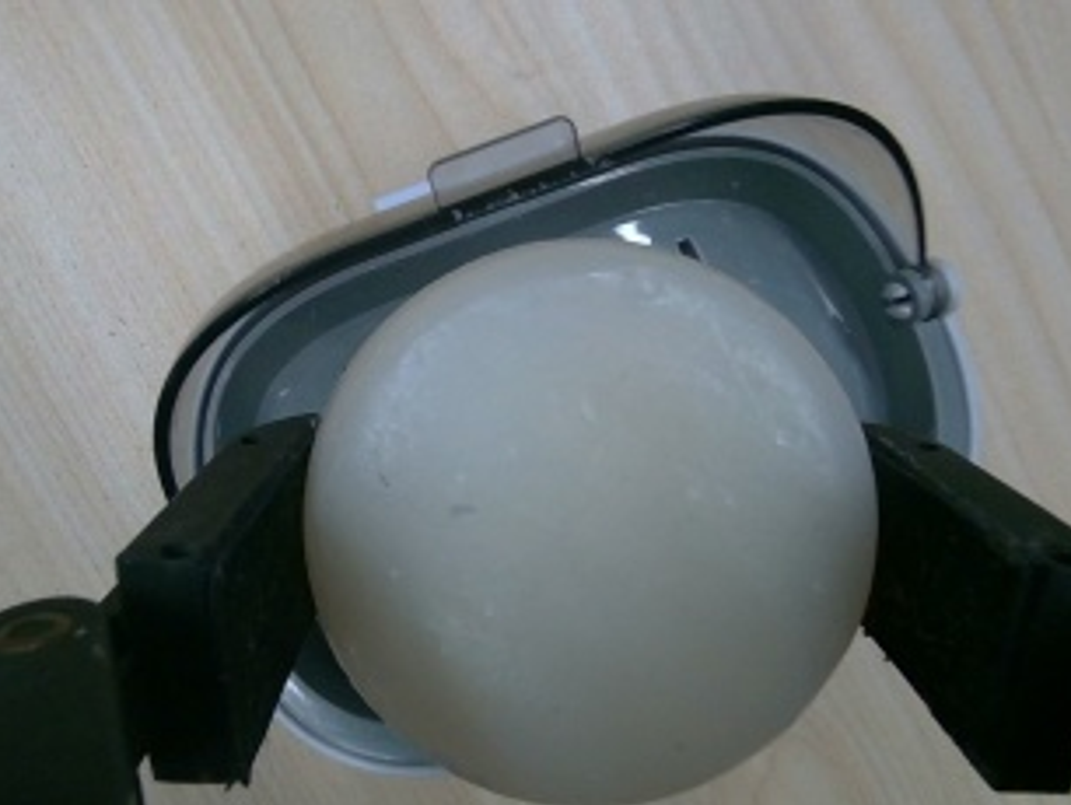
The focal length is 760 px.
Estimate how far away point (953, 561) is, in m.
0.076
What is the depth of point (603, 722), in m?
0.080
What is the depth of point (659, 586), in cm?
7.9
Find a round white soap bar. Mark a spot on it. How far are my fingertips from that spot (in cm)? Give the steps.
Where the fingertips would meet: at (569, 478), depth ≈ 11.2 cm
Round white soap bar: at (589, 498), depth ≈ 7.8 cm
Forward = object depth − fingertip depth = 7.8 − 11.2 = -3.4 cm
Right of the fingertips ≈ -0.1 cm
Down from the fingertips ≈ 0.0 cm
Distance = √(forward² + right² + down²) = √((-3.4)² + (-0.1)² + 0.0²) = 3.4 cm
